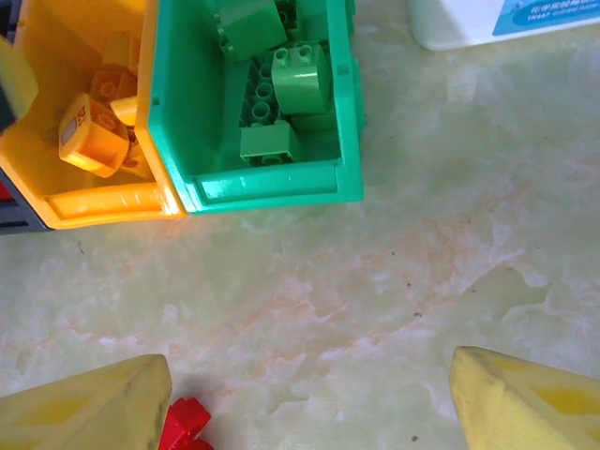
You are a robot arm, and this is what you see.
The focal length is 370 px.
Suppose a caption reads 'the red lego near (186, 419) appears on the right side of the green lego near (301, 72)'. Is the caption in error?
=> yes
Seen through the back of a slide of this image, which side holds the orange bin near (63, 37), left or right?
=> right
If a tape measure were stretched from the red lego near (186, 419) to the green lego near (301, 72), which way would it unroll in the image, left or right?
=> right
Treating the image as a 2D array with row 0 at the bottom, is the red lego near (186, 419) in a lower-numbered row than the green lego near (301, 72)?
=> yes
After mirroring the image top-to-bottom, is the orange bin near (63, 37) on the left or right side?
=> left
